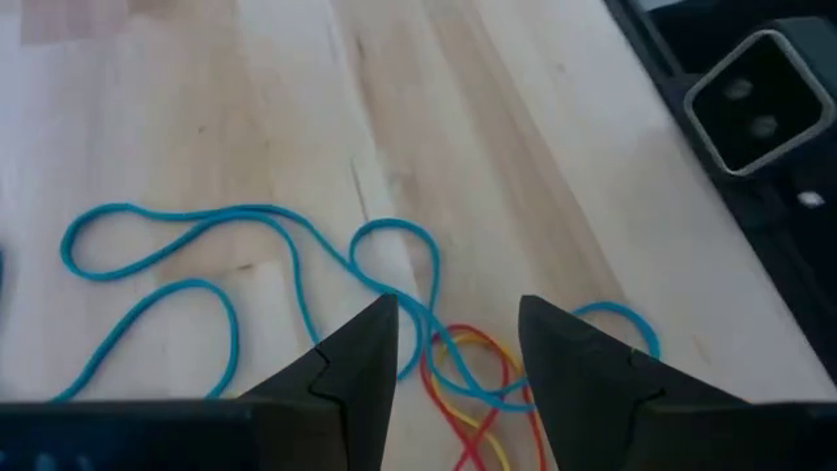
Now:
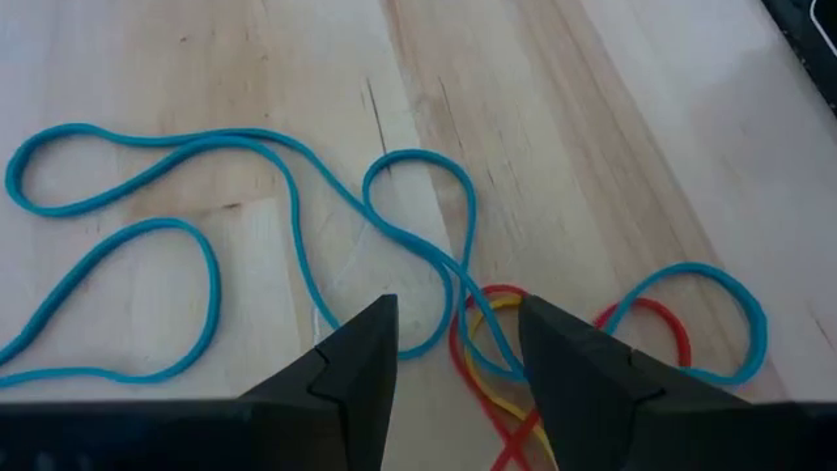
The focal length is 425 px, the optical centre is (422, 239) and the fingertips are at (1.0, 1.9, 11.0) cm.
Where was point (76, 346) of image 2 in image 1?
[123, 386]
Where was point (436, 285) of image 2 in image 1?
[408, 327]
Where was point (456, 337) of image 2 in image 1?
[425, 366]
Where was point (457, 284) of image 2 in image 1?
[425, 326]
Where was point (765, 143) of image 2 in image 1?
[661, 204]
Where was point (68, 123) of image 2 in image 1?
[111, 203]
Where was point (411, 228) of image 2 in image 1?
[388, 281]
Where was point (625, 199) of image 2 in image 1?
[555, 254]
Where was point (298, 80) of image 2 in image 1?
[295, 162]
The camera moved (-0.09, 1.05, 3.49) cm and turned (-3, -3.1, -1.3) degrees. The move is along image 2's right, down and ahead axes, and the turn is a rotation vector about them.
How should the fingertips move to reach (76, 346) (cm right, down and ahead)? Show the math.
In image 1: (123, 386)
Lens distortion: small
Corrected for the turn = (123, 386) rotated by (3, 3.1, 1.3) degrees = (158, 351)
Parallax in x = 158 - 76 = 82 px
Pixels from centre = 158 - 422 = -264 px
Depth = (focal length × move right - pixels from centre × move ahead) / parallax = (425 × (-0.09) - (-264) × 3.49) / 82 = (-38.25 - (-921.36)) / 82 = 883.11 / 82 = 10.8 cm
Right of the camera = (x - centre x) × depth / focal length = (76 - 422) × 10.8 / 425 = -8.8 cm
Down from the camera = (y - centre y) × depth / focal length = (346 - 239) × 10.8 / 425 = 2.7 cm
From the fingertips = (right, down, depth) - fingertips = (-8.8, 2.7, 10.8) - (1.0, 1.9, 11.0) = (-9.8, 0.8, -0.2) cm
Between the fingers? no
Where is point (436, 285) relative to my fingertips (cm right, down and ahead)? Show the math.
In image 1: (408, 327)
Lens distortion: small
Corrected for the turn = (408, 327) rotated by (3, 3.1, 1.3) degrees = (429, 304)
Parallax in y = 304 - 285 = 19 px
Pixels from centre = 304 - 239 = 65 px
Depth = (focal length × move down - pixels from centre × move ahead) / parallax = (425 × 1.05 - 65 × 3.49) / 19 = (446.25 - 226.85) / 19 = 219.4 / 19 = 11.5 cm
Right of the camera = (x - centre x) × depth / focal length = (436 - 422) × 11.5 / 425 = 0.4 cm
Down from the camera = (y - centre y) × depth / focal length = (285 - 239) × 11.5 / 425 = 1.2 cm
From the fingertips = (right, down, depth) - fingertips = (0.4, 1.2, 11.5) - (1.0, 1.9, 11.0) = (-0.6, -0.7, 0.5) cm
Between the fingers? maybe
